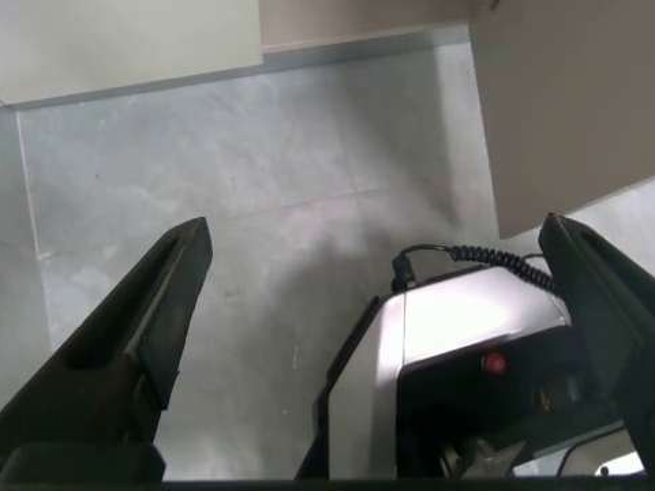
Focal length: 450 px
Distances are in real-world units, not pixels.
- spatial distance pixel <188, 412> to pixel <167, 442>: 2.2 inches
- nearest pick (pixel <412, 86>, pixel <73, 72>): pixel <73, 72>
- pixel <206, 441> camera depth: 29.1 inches
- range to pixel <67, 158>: 31.4 inches
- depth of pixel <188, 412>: 29.4 inches
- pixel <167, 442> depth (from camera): 28.7 inches
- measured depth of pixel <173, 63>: 27.3 inches
